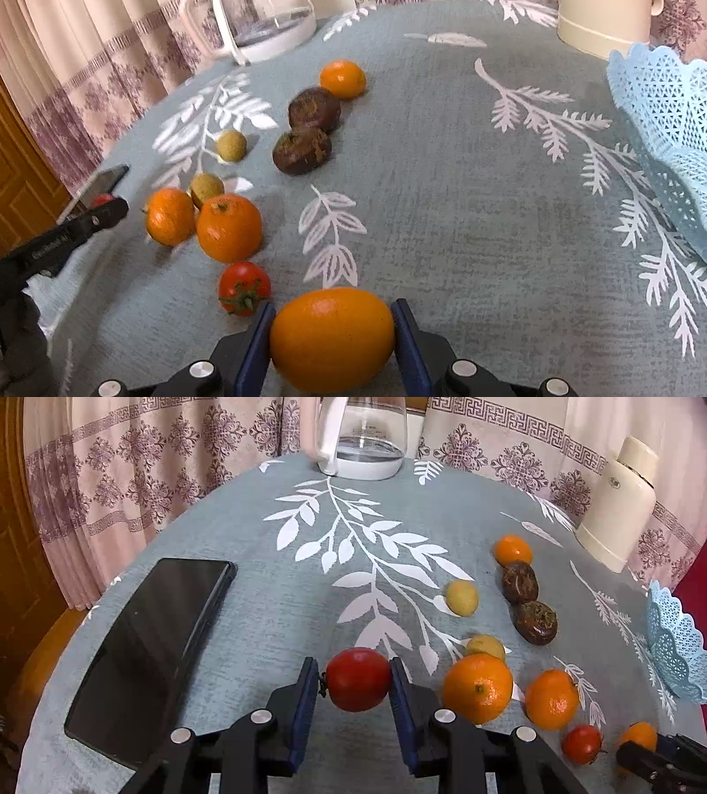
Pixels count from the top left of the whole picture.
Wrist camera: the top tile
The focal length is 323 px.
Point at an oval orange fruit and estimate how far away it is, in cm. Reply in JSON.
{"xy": [332, 341], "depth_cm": 9.5}
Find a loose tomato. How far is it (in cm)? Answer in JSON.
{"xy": [245, 289], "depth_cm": 14.1}
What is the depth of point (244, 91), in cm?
35.6
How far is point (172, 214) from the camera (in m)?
0.193
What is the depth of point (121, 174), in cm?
32.0
